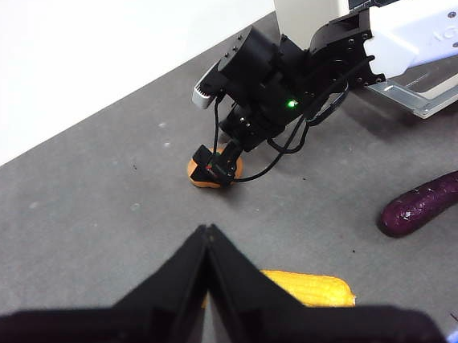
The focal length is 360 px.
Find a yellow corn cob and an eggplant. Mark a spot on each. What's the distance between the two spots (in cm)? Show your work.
Yellow corn cob: pixel (314, 290), depth ≈ 39.4 cm
Eggplant: pixel (421, 204), depth ≈ 42.2 cm
Offset in the image plane ≈ 15.8 cm
Depth offset = 42.2 − 39.4 = 2.8 cm
Straight-line distance = √(offset in the image plane² + depth offset²) = √(15.8² + 2.8²) = 16.0 cm
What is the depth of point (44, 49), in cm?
77.6
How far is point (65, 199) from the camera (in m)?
0.699
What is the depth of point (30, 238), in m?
0.655
